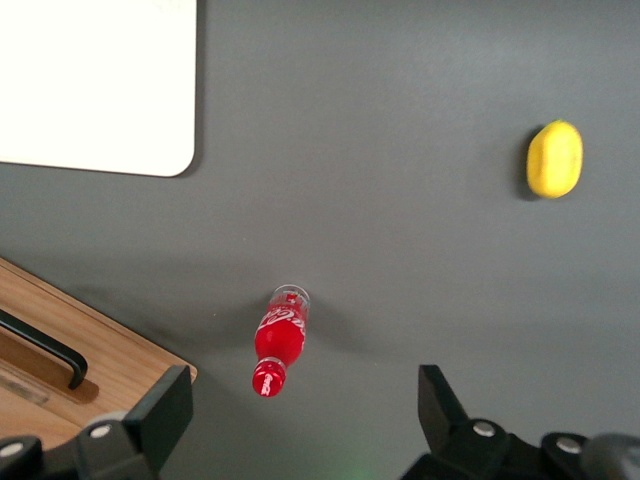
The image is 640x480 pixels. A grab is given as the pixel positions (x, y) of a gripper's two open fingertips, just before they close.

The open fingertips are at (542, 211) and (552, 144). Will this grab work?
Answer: No

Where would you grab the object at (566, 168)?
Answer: [[517, 150], [583, 152]]

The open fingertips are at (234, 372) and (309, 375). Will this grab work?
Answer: Yes

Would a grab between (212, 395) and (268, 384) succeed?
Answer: No

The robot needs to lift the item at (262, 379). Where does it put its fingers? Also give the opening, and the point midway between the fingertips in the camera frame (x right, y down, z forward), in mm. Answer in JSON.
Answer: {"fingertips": [[233, 367], [310, 359]], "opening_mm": 72, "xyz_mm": [-49, 113, 355]}

